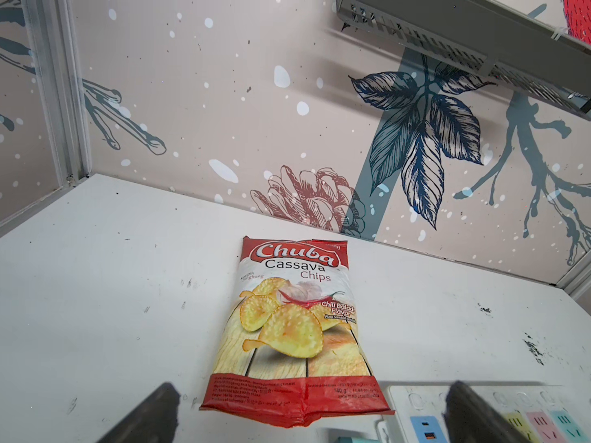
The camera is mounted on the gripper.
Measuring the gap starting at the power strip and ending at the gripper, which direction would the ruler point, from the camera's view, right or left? left
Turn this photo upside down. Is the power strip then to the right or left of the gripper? left
